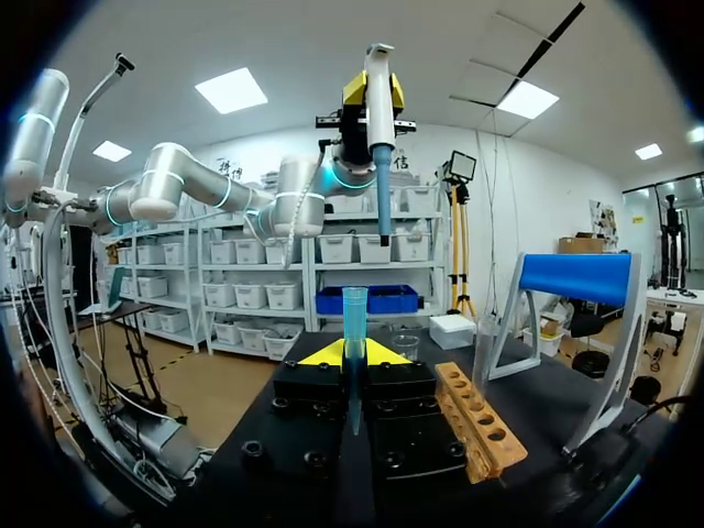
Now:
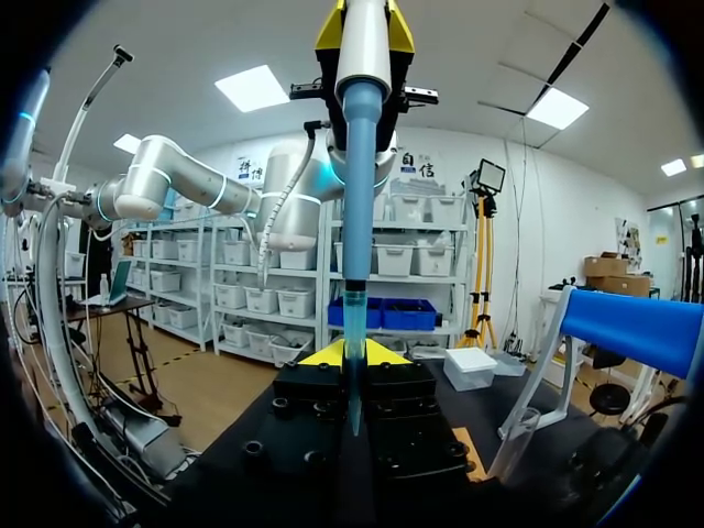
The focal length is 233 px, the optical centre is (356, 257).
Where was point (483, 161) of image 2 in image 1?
[454, 152]
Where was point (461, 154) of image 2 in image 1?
[433, 146]
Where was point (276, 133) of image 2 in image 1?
[252, 133]
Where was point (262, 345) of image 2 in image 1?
[255, 341]
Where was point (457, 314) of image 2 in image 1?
[437, 295]
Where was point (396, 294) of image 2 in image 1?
[379, 281]
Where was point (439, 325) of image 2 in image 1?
[421, 307]
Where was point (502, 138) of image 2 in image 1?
[473, 128]
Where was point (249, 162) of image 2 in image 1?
[228, 162]
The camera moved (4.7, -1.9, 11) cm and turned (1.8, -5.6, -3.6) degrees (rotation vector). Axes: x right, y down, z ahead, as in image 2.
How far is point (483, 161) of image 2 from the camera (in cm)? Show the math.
Match in image 1: (454, 152)
Lens distortion: too large to triangulate
Depth by eye ≈ 138.1 cm
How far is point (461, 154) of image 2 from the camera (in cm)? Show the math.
Match in image 1: (433, 146)
Lens distortion: too large to triangulate
Depth by eye ≈ 226.4 cm
